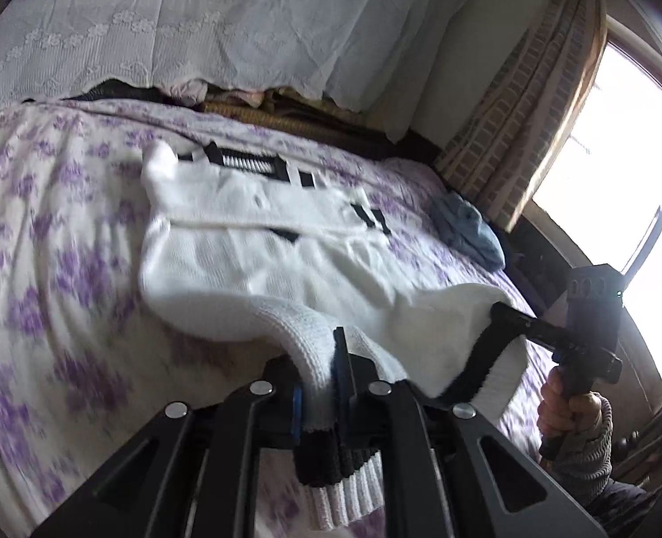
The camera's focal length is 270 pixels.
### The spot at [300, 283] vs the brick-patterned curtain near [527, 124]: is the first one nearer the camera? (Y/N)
Y

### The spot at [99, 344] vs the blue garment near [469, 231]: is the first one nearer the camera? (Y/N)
Y

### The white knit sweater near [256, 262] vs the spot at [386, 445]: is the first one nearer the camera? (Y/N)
N

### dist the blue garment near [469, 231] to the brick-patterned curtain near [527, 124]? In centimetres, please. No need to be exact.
The distance is about 44 centimetres.

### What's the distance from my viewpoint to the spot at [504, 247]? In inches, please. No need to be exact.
Close to 27 inches.

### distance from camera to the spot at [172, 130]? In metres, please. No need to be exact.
0.36 metres or so.

